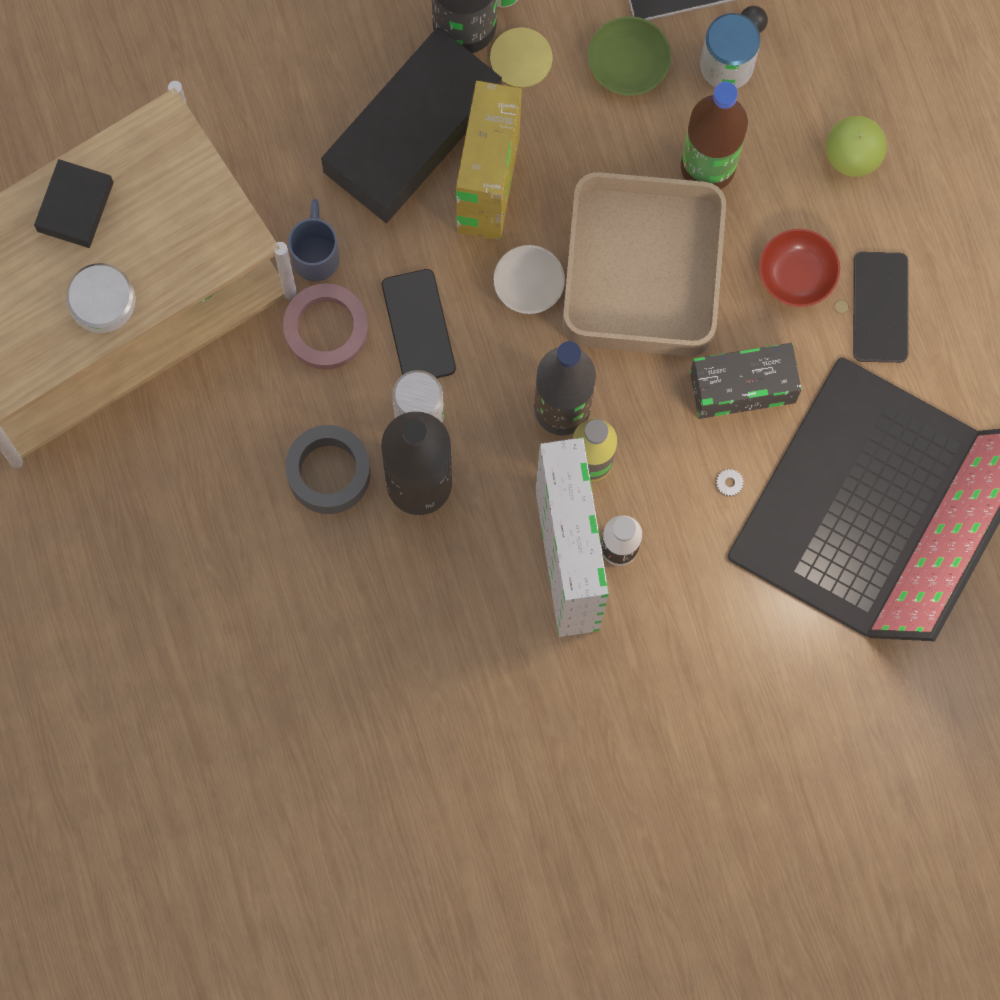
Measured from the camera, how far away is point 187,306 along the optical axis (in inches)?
154.28

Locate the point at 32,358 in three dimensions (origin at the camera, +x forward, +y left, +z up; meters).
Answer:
(3.898, 0.595, 0.180)

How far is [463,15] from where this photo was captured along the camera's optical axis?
13.341 ft

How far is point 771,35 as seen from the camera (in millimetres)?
4223

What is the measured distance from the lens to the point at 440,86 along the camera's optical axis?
13.565 ft

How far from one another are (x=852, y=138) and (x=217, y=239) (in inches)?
34.25

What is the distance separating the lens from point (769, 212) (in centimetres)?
417.2

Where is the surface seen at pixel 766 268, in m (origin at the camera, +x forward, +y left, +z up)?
(4.141, -0.360, 0.313)

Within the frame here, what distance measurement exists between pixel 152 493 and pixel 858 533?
0.942 m

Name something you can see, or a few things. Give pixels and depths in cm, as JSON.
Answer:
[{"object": "gear", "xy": [726, 476], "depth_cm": 409.1}, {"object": "bottle", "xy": [417, 462], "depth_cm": 383.2}]

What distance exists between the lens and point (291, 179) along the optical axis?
4176 millimetres

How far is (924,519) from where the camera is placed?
407.7cm

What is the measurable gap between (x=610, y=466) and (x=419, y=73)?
59.6cm

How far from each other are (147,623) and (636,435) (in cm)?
69.8

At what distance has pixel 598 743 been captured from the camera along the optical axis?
4.025 metres
